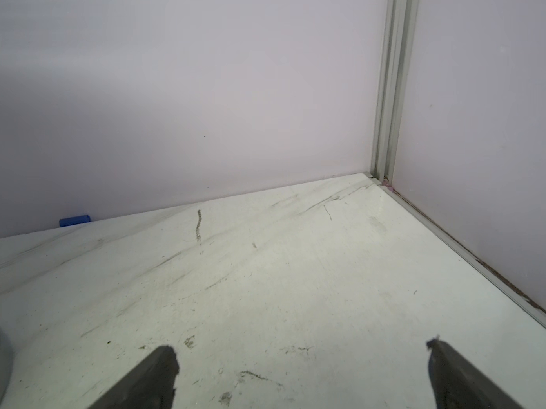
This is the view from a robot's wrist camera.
Prompt: When you look at this photo, can you tell me which of the two, the spot at (x=469, y=303) or the spot at (x=295, y=225), is positioned farther away from the camera that took it?
Response: Probably the spot at (x=295, y=225).

Prompt: What's the straight distance from the spot at (x=331, y=92) over to the spot at (x=122, y=129) in centimetres?
Response: Just about 30.9 centimetres.

Prompt: closer one? the spot at (x=354, y=361) / the spot at (x=73, y=168)
Response: I'd say the spot at (x=354, y=361).

Prompt: In terms of distance to the camera, which is greater: the spot at (x=150, y=38) or the spot at (x=331, y=92)?
Response: The spot at (x=331, y=92) sits farther back.

Prompt: The spot at (x=122, y=129) is how far from the camera in centimetres?
Response: About 38.3 centimetres.

Prompt: How distant is the spot at (x=295, y=225) from the spot at (x=150, y=38) in centimetres?
Response: Estimated: 28.1 centimetres.

